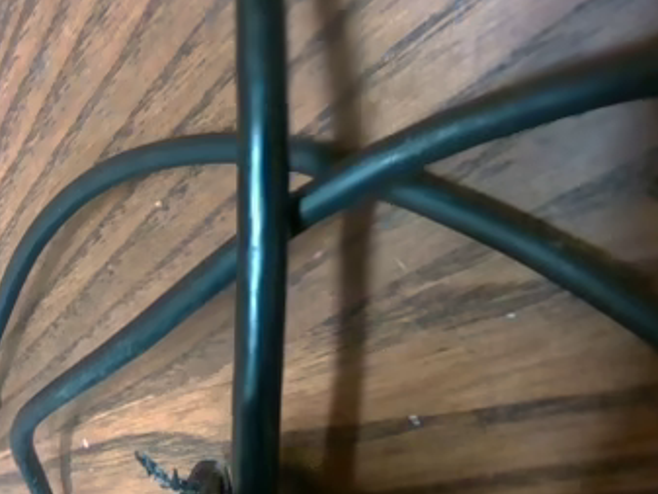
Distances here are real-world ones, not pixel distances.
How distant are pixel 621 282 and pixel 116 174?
71mm

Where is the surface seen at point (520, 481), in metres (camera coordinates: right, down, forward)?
(0.022, 0.027, 0.075)

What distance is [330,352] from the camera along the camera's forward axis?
0.09 metres

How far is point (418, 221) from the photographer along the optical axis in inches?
2.92

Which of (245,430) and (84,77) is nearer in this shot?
(245,430)

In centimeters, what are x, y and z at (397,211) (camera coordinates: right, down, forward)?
(0.8, -0.4, 7.6)

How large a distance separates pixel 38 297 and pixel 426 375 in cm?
8.5

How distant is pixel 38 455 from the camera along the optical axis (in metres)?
0.14

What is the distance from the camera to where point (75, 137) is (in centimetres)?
10.5

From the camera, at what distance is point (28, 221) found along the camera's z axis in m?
0.12

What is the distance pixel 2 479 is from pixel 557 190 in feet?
0.52

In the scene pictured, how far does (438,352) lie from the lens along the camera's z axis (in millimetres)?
77

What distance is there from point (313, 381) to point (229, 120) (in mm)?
38

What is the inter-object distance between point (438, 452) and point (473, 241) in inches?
1.10

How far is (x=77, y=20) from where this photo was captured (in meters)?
0.10

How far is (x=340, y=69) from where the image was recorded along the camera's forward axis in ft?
0.25

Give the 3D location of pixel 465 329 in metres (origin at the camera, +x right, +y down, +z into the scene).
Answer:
(0.015, 0.009, 0.075)

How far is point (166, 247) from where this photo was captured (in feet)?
0.33

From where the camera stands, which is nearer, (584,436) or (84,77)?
(584,436)

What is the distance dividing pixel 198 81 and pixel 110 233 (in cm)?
3.4
